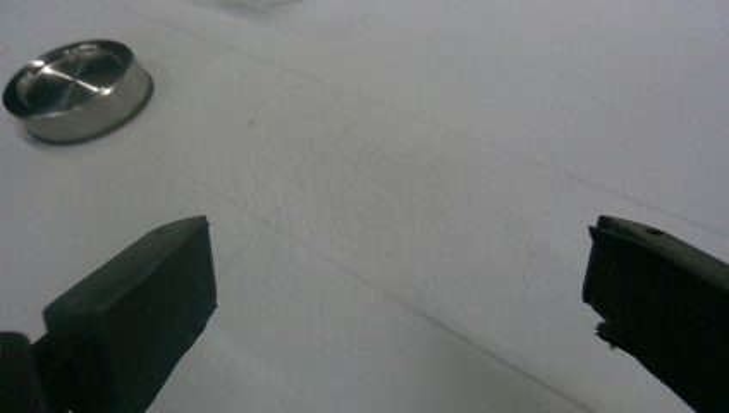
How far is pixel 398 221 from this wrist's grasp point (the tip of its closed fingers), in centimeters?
5.4

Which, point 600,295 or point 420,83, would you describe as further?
point 420,83

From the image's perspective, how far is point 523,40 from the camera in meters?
0.234

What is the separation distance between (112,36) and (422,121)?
238 millimetres

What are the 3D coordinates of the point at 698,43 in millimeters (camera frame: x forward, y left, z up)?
(222, -200, 97)

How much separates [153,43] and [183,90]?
6.4 cm

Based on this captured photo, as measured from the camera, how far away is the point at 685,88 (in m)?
0.201

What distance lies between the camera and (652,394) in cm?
12.4

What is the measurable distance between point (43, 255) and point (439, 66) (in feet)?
0.744

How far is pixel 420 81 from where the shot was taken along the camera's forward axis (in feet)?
0.717

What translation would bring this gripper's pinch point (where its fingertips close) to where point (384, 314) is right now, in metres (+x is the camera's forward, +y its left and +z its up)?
(0.031, 0.001, -0.035)

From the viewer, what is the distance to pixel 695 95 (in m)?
0.198

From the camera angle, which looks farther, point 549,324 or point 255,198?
point 255,198

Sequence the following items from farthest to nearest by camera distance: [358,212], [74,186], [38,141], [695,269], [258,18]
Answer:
[258,18]
[38,141]
[74,186]
[358,212]
[695,269]

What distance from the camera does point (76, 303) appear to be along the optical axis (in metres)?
0.056

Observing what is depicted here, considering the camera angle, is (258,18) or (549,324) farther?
(258,18)

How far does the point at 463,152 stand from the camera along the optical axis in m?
0.186

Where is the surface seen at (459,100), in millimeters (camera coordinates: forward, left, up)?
(207, -53, 58)

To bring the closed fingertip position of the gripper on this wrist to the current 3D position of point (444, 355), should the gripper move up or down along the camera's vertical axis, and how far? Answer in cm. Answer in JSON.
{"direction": "down", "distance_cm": 4.7}

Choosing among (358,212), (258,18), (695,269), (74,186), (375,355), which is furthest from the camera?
(258,18)

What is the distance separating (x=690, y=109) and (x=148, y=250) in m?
0.250

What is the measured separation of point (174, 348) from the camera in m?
0.071

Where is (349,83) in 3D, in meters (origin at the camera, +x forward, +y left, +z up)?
(0.222, 0.008, 0.073)

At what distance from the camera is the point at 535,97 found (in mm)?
204

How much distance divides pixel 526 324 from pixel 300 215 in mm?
104

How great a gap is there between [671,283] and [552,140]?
0.434 feet

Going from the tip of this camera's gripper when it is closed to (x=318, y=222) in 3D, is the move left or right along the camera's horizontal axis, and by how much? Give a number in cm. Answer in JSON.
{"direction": "left", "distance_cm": 2.9}
